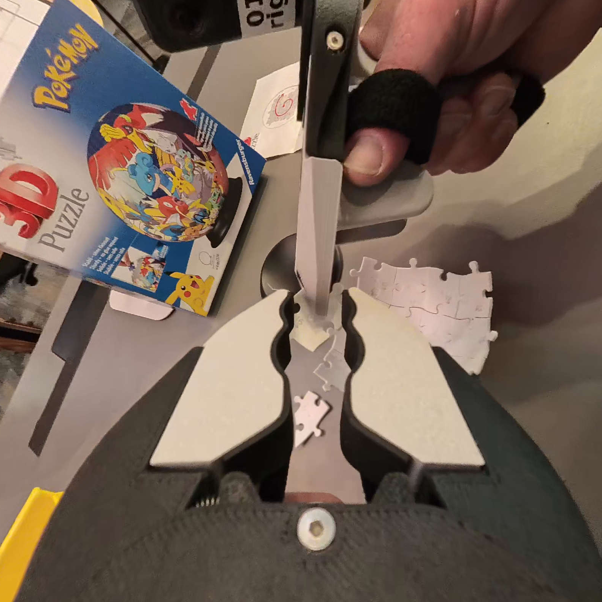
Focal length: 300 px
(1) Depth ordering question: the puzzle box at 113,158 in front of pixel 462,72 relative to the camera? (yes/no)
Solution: No.
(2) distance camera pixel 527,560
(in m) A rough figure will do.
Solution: Around 0.04 m.
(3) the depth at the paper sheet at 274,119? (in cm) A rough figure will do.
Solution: Around 40 cm.
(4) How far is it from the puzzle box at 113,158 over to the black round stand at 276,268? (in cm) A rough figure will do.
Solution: Around 16 cm.
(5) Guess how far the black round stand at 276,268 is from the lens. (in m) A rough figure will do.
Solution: Around 0.30 m.
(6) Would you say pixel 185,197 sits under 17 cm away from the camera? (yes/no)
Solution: No.
